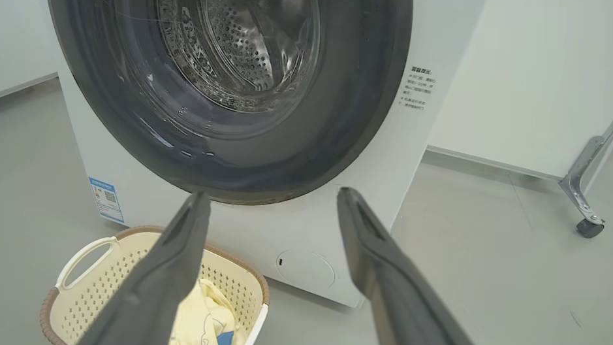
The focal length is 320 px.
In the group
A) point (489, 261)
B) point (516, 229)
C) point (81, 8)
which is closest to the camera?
point (81, 8)

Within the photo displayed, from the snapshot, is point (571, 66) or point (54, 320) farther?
point (571, 66)

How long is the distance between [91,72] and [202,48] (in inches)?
6.50

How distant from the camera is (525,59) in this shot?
89.5 centimetres

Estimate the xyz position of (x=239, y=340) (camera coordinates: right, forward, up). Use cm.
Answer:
(-9.8, 47.6, -24.3)

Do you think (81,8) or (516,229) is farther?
(516,229)

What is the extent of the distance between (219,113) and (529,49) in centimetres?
84.3

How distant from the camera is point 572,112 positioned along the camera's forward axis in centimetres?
95.6

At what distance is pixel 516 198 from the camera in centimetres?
105.9

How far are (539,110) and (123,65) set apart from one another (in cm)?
105.5

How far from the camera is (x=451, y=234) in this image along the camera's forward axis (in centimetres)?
87.6

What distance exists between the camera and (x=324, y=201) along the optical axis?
490 millimetres

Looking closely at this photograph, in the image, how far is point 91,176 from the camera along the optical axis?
0.609 metres

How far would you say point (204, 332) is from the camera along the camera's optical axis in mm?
452

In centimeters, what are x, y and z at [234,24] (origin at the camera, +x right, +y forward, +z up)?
(-10.0, 43.1, 20.3)

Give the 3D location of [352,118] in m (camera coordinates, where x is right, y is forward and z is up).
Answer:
(0.051, 0.370, 0.060)

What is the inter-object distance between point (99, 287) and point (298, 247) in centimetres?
32.5

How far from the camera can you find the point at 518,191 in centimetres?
109.3

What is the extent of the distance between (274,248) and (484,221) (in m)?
0.650

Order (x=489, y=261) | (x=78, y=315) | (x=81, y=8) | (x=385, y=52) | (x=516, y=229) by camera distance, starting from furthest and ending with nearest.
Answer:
1. (x=516, y=229)
2. (x=489, y=261)
3. (x=78, y=315)
4. (x=81, y=8)
5. (x=385, y=52)

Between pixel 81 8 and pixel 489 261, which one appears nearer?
pixel 81 8

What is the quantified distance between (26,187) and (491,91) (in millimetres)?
1267

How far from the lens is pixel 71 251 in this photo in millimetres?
631
